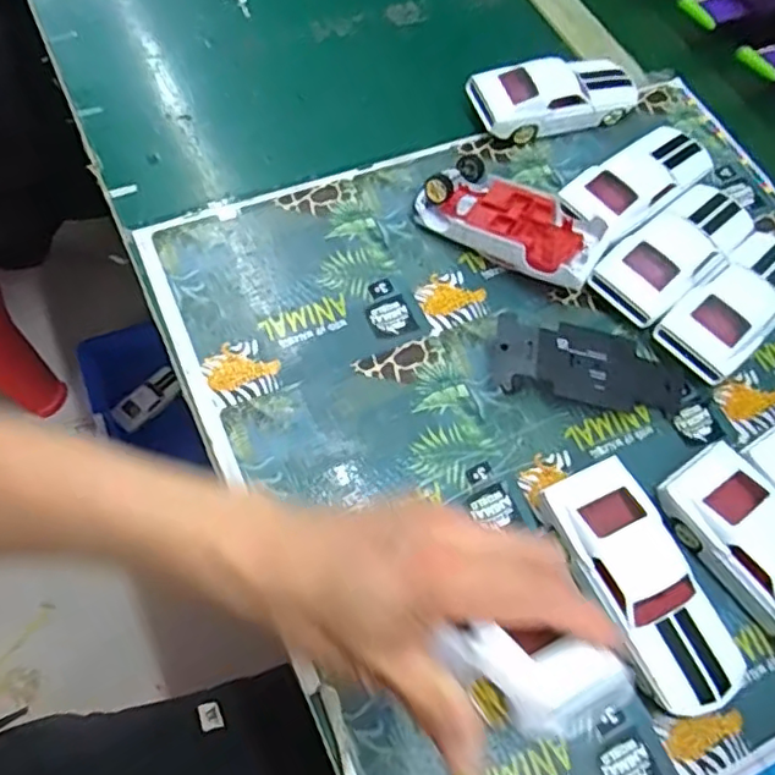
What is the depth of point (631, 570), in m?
0.345
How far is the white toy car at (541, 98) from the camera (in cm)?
51.9
